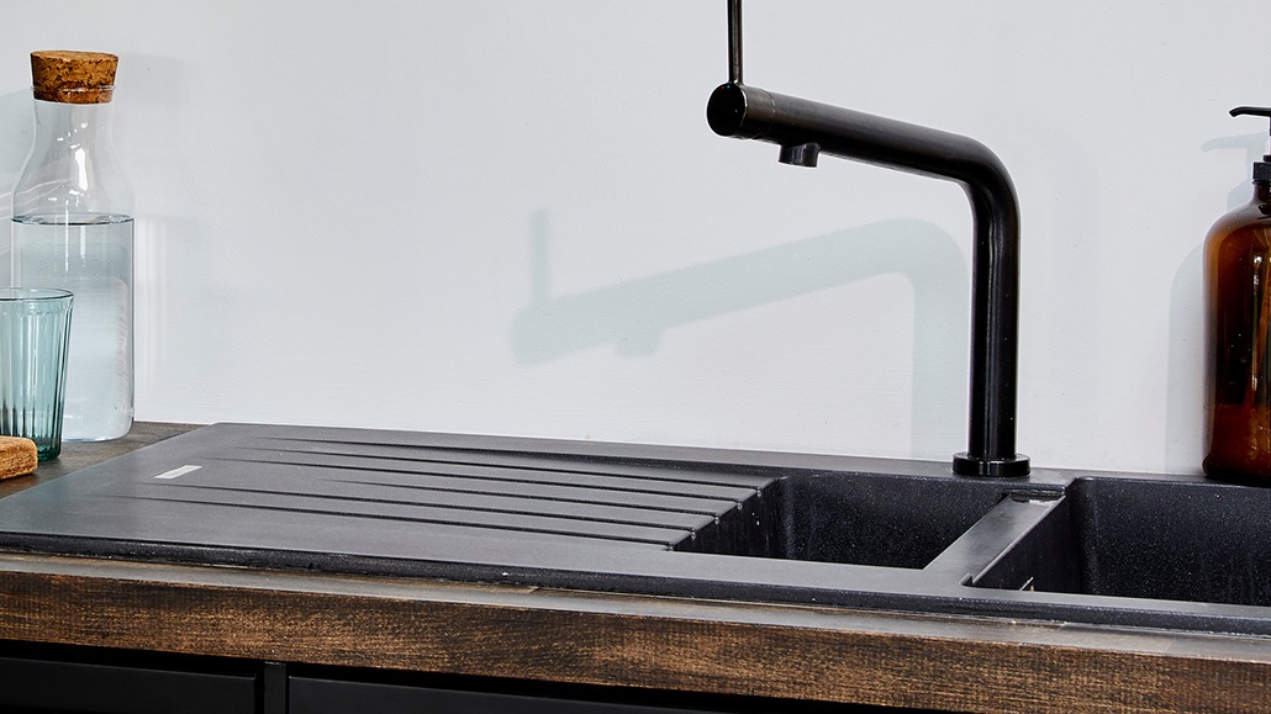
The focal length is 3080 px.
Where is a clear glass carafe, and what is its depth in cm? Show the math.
Position in the image: (82, 233)
Opposite edges: (59, 51), (99, 437)
Size in pixels = sqrt((99 - 59)^2 + (437 - 51)^2) = 388 px
True size ≈ 27.7 cm
Depth = focal length * true size / size in pixels = 3080 * 27.7 / 388 = 219.9 cm
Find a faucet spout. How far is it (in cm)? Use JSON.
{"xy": [918, 160], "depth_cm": 191.8}
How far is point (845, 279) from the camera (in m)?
2.11
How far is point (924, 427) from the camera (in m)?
2.10
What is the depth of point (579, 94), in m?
2.15
